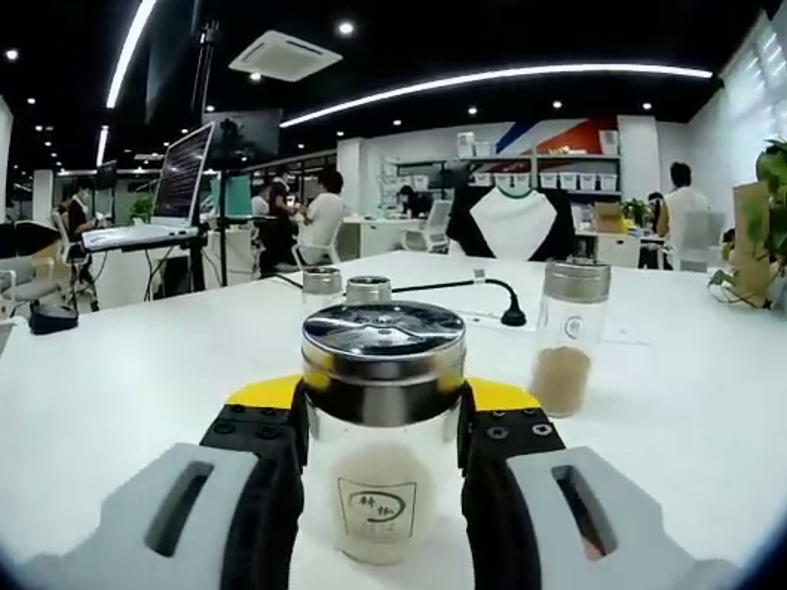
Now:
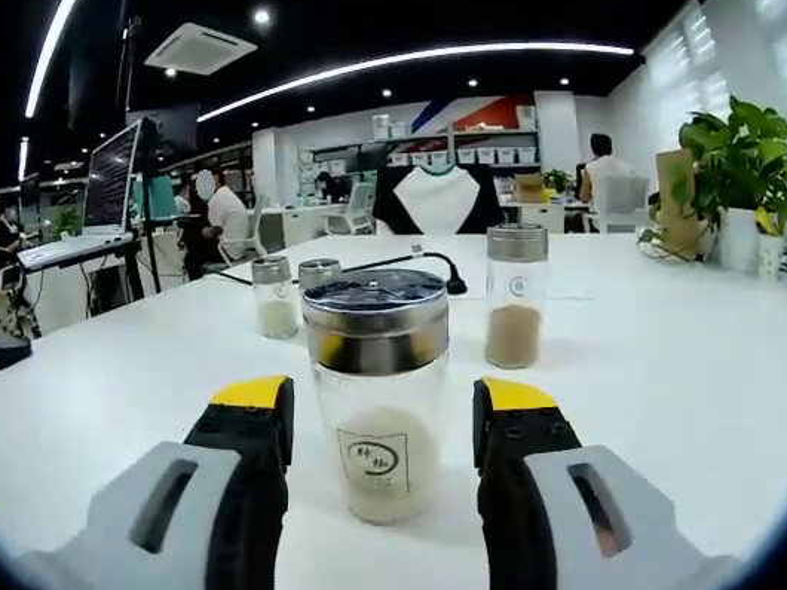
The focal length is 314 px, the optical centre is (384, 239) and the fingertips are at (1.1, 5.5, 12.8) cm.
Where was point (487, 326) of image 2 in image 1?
[535, 367]
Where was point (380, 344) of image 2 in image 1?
[387, 393]
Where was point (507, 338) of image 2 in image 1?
[553, 382]
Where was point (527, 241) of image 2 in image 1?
[587, 279]
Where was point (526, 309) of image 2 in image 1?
[577, 353]
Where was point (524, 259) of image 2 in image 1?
[582, 299]
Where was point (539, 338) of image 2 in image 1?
[587, 386]
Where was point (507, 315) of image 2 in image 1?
[557, 358]
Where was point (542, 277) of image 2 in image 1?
[599, 319]
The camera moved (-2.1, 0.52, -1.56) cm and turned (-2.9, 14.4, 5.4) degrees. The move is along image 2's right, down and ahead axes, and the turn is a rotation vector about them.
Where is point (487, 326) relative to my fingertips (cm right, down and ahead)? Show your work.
Match in image 1: (535, 367)
Lens distortion: too large to triangulate
Estimated depth: about 26.7 cm
Right of the camera: about 9.4 cm
Down from the camera: about 7.9 cm
From the fingertips = (right, down, depth) - fingertips = (9.4, 7.9, 26.7) - (1.1, 5.5, 12.8) = (8.3, 2.4, 13.9) cm
Is that point where the fingertips would close? no
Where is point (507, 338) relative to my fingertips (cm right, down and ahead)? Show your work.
Match in image 1: (553, 382)
Lens distortion: too large to triangulate
Estimated depth: about 24.4 cm
Right of the camera: about 10.5 cm
Down from the camera: about 8.4 cm
From the fingertips = (right, down, depth) - fingertips = (10.5, 8.4, 24.4) - (1.1, 5.5, 12.8) = (9.4, 2.9, 11.6) cm
Is that point where the fingertips would close? no
